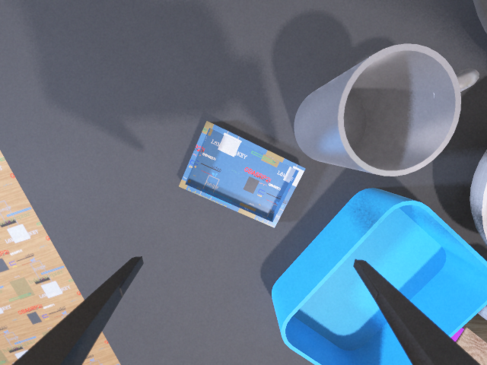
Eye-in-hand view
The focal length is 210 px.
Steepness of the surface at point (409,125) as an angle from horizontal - 90 degrees
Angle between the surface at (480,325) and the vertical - 0 degrees
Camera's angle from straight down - 11 degrees
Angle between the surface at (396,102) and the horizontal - 90 degrees
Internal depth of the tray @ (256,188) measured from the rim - 0.4 inches
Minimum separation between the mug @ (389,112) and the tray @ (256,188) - 0.4 inches
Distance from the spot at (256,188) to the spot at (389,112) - 4.6 inches
